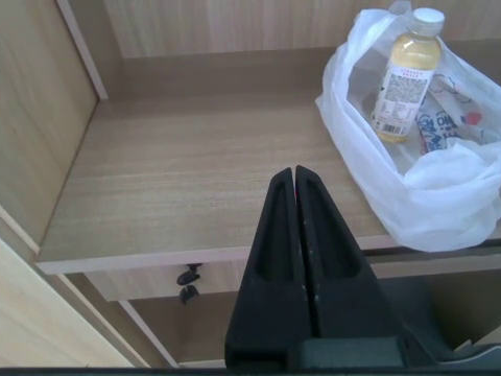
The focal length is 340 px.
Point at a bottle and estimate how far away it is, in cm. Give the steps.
Location: (416, 48)
Edge pixels: (387, 66), (428, 82)
Apparent size = √((428 − 387)² + (82 − 66)²) = 44 px
Actual size ≈ 5.6 cm
Depth = focal length × actual size / apparent size = 340 × 5.6 / 44 = 43.3 cm
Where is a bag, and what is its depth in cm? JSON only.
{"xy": [430, 179], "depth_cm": 35.9}
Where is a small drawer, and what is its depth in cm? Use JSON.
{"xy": [147, 282], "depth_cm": 46.7}
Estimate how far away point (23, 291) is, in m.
0.435
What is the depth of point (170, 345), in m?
0.756
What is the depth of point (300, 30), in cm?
66.8
